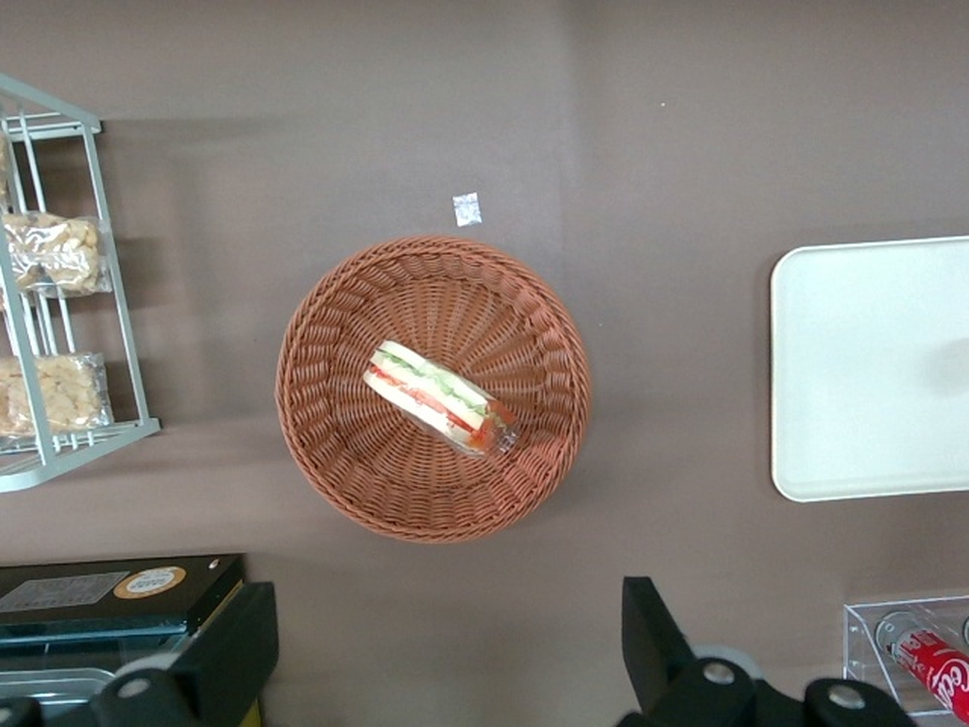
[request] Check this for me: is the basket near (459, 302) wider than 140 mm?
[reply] yep
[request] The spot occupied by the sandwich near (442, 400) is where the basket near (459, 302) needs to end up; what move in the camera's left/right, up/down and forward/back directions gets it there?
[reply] 10 mm left, 94 mm down and 83 mm back
